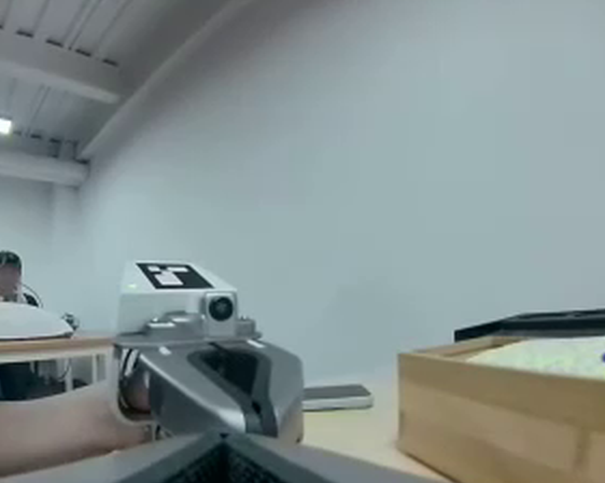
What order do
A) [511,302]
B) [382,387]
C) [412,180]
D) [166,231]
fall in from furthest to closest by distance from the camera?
1. [166,231]
2. [412,180]
3. [511,302]
4. [382,387]

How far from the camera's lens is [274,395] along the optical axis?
0.378 feet

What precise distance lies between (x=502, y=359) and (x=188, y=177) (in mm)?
2223

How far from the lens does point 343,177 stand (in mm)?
1499

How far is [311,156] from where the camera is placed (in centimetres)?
160.6

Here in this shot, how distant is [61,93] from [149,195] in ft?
6.35

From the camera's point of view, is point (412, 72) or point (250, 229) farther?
point (250, 229)

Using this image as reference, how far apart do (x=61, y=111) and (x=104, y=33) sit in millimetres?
1390

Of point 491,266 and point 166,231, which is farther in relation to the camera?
point 166,231

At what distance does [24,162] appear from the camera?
120.65 inches

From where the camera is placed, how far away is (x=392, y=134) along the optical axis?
4.530 feet

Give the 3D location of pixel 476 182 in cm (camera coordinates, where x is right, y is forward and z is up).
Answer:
(64.1, 118.2, 22.1)

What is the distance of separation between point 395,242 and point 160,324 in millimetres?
1238

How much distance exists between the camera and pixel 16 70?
201.7 centimetres

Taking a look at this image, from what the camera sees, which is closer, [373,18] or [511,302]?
[511,302]

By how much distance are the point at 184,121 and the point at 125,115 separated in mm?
1143

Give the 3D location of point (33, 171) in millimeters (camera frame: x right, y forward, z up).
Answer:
(-3279, 3166, 985)

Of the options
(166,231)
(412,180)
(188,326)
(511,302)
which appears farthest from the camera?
(166,231)

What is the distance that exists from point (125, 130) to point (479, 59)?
2.96 meters

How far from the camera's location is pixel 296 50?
5.585ft

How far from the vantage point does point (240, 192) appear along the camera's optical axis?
6.122 ft

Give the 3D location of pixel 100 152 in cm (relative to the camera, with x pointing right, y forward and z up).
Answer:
(-226.9, 323.8, 109.9)

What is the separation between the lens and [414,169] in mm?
1322
